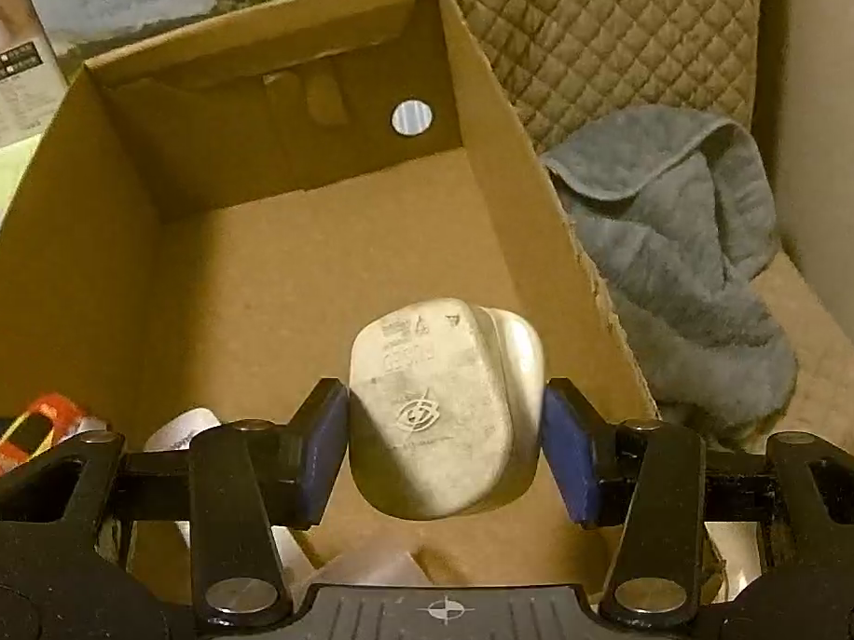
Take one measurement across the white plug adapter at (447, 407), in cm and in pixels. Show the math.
Actual size: about 4.3 cm
Edges: (447, 298), (447, 518)
Size in the image = 518 - 298 = 220 px
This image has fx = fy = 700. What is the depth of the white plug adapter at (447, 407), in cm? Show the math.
Depth = focal length * actual size / size in the image = 700 * 4.3 / 220 = 13.7 cm
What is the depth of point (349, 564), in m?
0.252
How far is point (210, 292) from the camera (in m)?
0.386
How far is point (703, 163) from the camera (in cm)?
72.2
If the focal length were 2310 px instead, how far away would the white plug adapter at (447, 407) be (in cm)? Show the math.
Depth = focal length * actual size / size in the image = 2310 * 4.3 / 220 = 45.1 cm
